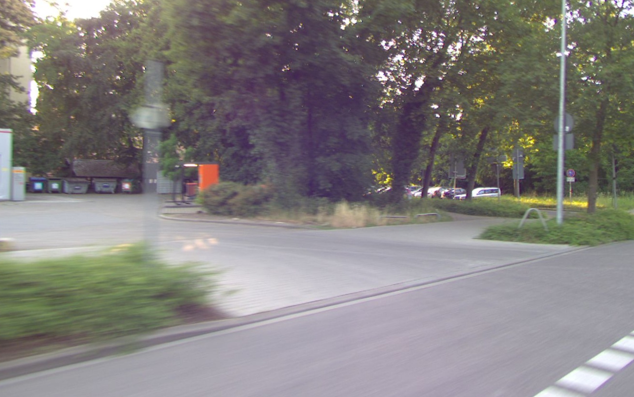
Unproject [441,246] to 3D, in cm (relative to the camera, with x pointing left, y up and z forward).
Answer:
(-293, -108, 1153)

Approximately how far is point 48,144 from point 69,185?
422 centimetres

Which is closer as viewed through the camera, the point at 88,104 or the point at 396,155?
the point at 396,155

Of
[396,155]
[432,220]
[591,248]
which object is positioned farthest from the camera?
[396,155]

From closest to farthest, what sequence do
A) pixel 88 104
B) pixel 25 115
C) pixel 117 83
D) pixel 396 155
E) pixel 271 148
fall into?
pixel 271 148
pixel 396 155
pixel 88 104
pixel 25 115
pixel 117 83

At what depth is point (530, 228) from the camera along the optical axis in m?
13.8

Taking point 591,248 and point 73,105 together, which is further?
point 73,105

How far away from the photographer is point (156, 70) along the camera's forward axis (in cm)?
563

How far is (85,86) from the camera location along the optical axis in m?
41.1

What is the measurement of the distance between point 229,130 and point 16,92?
35.9 m

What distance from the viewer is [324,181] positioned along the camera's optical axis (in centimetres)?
2013

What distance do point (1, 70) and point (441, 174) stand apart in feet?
192

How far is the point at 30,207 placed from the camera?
74.7 ft

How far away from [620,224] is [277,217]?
11.0 m

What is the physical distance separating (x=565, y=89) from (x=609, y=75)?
193 cm

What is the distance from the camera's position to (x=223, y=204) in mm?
18699

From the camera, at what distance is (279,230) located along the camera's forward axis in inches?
528

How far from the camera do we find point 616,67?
1307 centimetres

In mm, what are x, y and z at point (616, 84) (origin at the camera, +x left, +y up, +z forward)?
(-9084, 3323, 15010)

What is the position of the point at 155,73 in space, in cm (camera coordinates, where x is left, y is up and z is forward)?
(193, 144, 555)

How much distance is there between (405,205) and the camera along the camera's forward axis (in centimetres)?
2306

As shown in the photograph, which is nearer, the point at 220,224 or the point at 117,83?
the point at 220,224

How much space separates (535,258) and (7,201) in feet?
87.3
